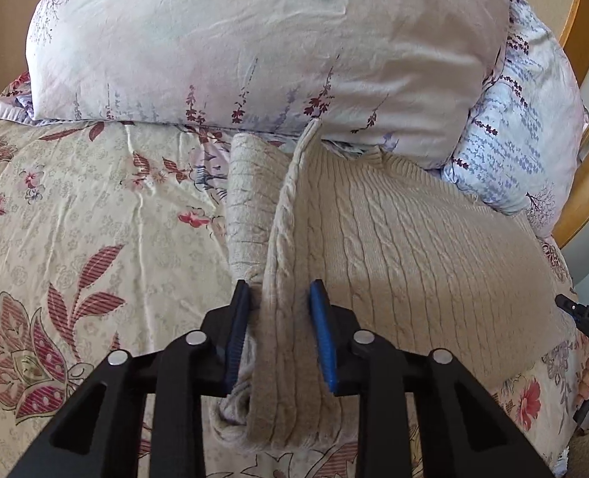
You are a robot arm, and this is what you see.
Point 98,46 is at a depth of 11.4 centimeters.
distance from point 98,46 to point 229,76 is roughly 11.1 centimeters
Between point 342,288 and point 414,320, the distance is 5.3 centimeters.
The range from the camera to point 187,226 is 15.2 centimeters.
Between point 132,426 and point 332,405, the object deeper in the scene is point 332,405.
The estimated distance from point 332,405 to point 187,226 is 12.8 centimeters.
Point 342,288 has a depth from the camera of 14.3 centimeters.
From the look of it, point 414,320 is 14.6 centimeters from the camera.
